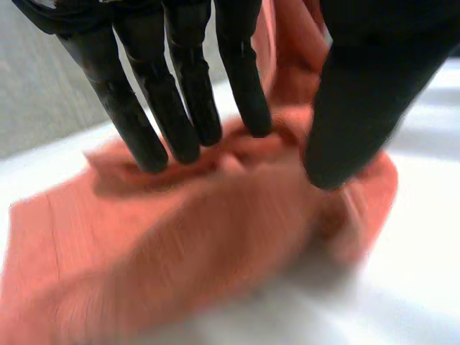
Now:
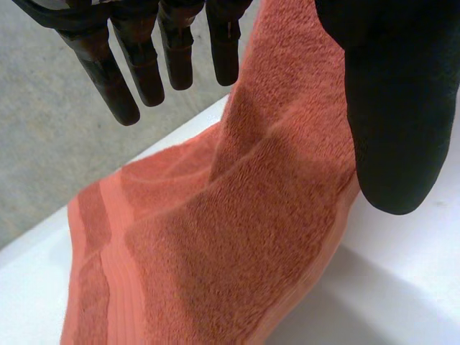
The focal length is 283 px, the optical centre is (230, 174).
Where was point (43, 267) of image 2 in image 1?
out of view
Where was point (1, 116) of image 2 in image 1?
out of view
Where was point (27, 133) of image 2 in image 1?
out of view
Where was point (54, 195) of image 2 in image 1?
out of view
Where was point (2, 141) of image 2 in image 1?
out of view
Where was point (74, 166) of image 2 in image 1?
out of view
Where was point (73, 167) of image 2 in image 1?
out of view
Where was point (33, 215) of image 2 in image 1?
out of view
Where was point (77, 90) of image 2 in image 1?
out of view
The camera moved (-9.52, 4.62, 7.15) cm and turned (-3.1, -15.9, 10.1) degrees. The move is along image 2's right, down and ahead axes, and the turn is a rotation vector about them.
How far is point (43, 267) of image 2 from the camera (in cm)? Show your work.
Match in image 1: out of view, so can't triangulate
Estimated depth ≈ 38.4 cm
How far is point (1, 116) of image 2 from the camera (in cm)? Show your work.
Match in image 1: out of view, so can't triangulate
Estimated depth ≈ 54.6 cm
